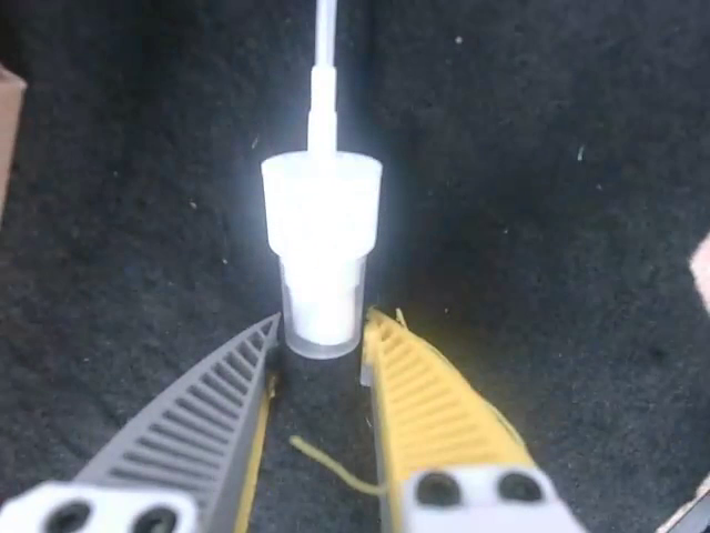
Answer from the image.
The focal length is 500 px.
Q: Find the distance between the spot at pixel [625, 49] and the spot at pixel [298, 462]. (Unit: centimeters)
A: I'd say 13.5 centimeters.
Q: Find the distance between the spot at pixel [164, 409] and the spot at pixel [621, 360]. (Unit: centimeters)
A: I'd say 11.5 centimeters.
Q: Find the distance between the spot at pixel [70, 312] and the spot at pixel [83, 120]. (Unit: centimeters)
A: I'd say 5.1 centimeters.
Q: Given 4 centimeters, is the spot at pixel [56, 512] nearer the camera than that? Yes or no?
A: No
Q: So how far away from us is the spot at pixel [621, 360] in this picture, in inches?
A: Looks like 5.3 inches.
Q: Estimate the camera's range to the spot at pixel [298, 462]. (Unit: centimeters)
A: Roughly 15.0 centimeters.
